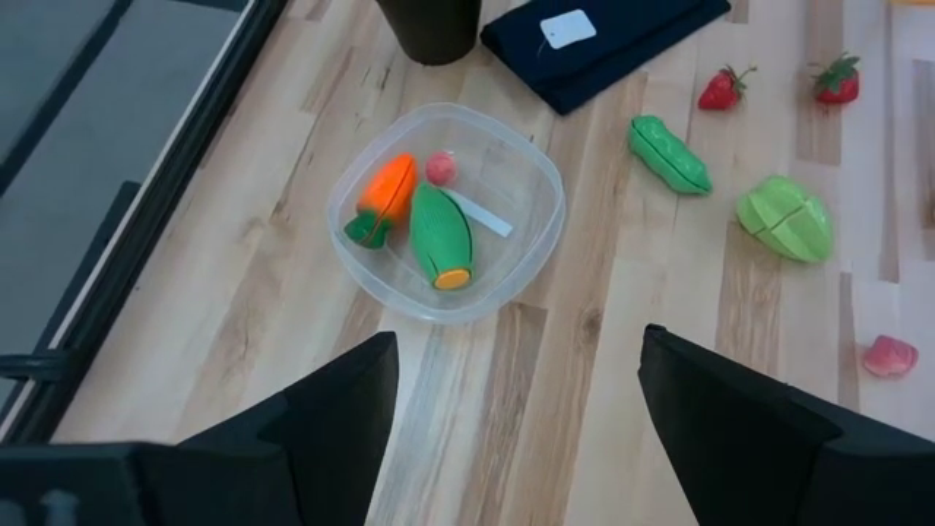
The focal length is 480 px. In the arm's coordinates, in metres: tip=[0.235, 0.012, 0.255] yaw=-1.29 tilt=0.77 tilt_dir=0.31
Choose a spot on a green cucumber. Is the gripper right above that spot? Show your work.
Green cucumber: pixel (671, 155)
Where the gripper would land: (498, 439)
Error right in the picture ≈ 0.152 m
Error up in the picture ≈ 0.224 m
Picture right, in the arm's axes = (cos(yaw), sin(yaw)) = (cos(-1.29), sin(-1.29)) = (0.277, -0.961)
Picture up, in the arm's axes = (-sin(yaw), cos(yaw)) = (0.961, 0.277)
Move = error right × picture right + error up × picture up = 0.152 × (0.277, -0.961) + 0.224 × (0.961, 0.277) = (0.257, -0.084) m
New position = tip + move = (0.235, 0.012) + (0.257, -0.084) = (0.492, -0.072) m
Length of the move = √(0.257² + (-0.084)²) = 0.270 m
Lined up (within 0.02 m)? 0.270 ≥ 0.02, so no
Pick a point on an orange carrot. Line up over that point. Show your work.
Orange carrot: pixel (387, 190)
Where the gripper would land: (498, 439)
Error right in the picture ≈ -0.087 m
Error up in the picture ≈ 0.190 m
Picture right, in the arm's axes = (cos(yaw), sin(yaw)) = (cos(-1.29), sin(-1.29)) = (0.277, -0.961)
Picture up, in the arm's axes = (-sin(yaw), cos(yaw)) = (0.961, 0.277)
Move = error right × picture right + error up × picture up = -0.087 × (0.277, -0.961) + 0.190 × (0.961, 0.277) = (0.158, 0.136) m
New position = tip + move = (0.235, 0.012) + (0.158, 0.136) = (0.393, 0.148) m
Length of the move = √(0.158² + 0.136²) = 0.208 m
Lined up before the move (within 0.02 m)? 0.208 ≥ 0.02, so no
